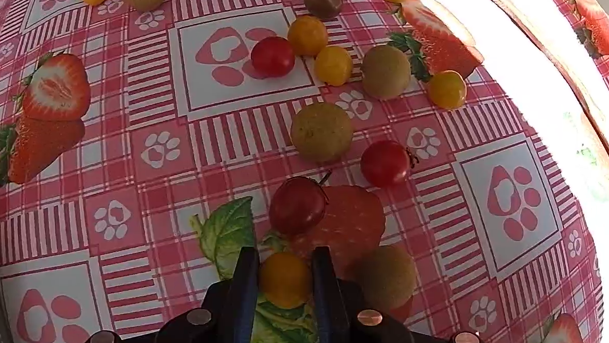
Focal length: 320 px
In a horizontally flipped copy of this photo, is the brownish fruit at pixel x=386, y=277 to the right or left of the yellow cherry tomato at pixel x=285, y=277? Left
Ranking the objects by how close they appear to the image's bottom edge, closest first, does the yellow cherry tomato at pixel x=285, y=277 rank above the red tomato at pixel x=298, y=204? Yes
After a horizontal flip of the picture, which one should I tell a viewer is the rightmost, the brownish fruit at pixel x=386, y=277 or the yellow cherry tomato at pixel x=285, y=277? The yellow cherry tomato
